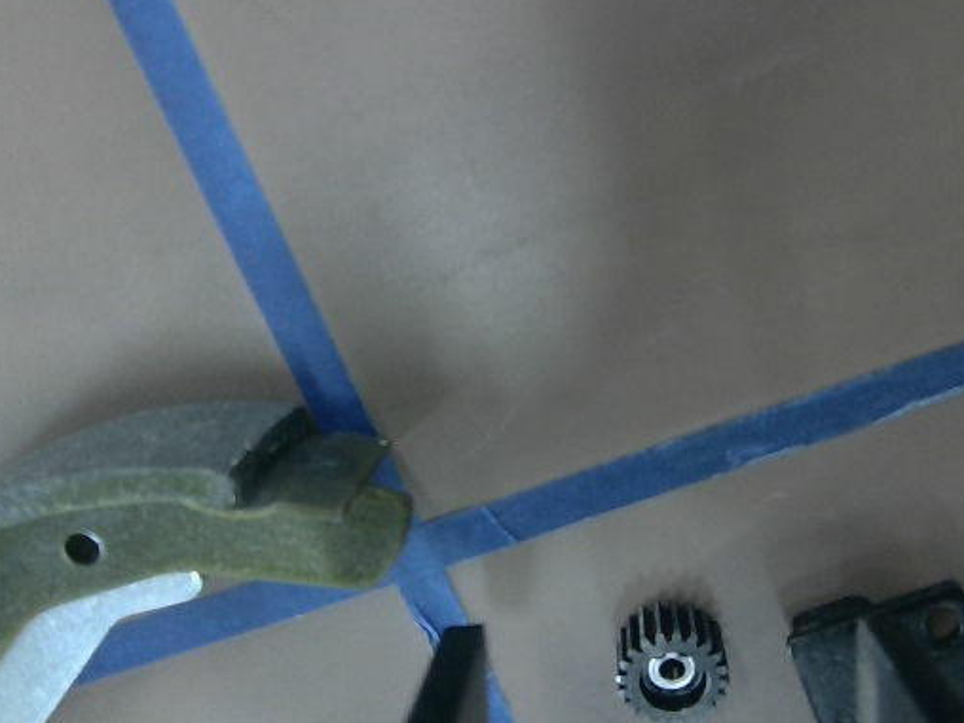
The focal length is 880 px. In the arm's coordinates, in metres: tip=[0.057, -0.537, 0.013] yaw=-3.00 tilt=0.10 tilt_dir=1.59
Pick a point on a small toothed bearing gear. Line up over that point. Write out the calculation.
Small toothed bearing gear: pixel (668, 648)
Where the gripper would land: (666, 630)
Error right in the image ≈ 0.000 m
Error up in the image ≈ -0.003 m
Image right, in the arm's axes = (cos(yaw), sin(yaw)) = (cos(-3.00), sin(-3.00)) = (-0.990, -0.141)
Image up, in the arm's axes = (-sin(yaw), cos(yaw)) = (0.141, -0.990)
Move = error right × image right + error up × image up = 0.000 × (-0.990, -0.141) + (-0.003) × (0.141, -0.990) = (0.000, 0.003) m
Goal = tip + move = (0.057, -0.537) + (0.000, 0.003) = (0.057, -0.534) m
Length of the move = √(0.000² + 0.003²) = 0.003 m
Lined up before moving (within 0.02 m)? 0.003 < 0.02, so yes
